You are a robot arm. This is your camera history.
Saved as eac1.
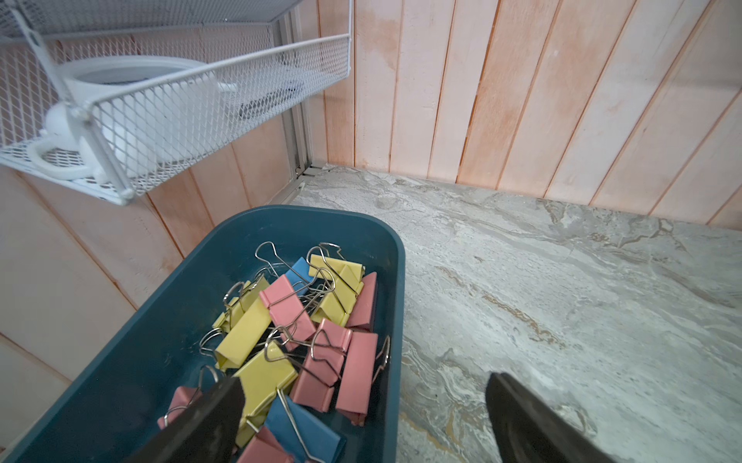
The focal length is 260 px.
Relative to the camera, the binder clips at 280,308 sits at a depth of 209 millimeters.
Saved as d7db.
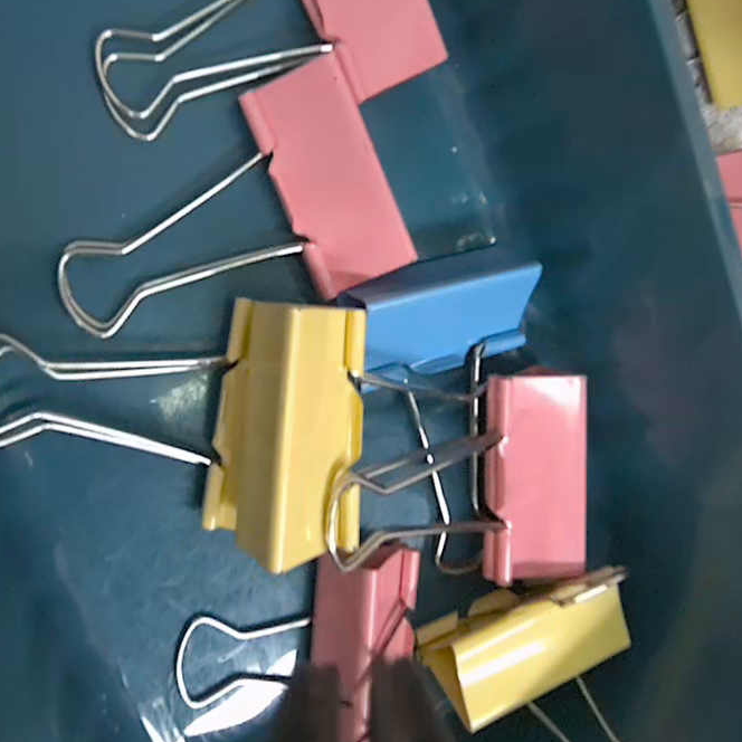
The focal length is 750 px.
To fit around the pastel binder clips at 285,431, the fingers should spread 33 millimeters.
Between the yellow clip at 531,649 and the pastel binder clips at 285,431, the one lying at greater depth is the yellow clip.
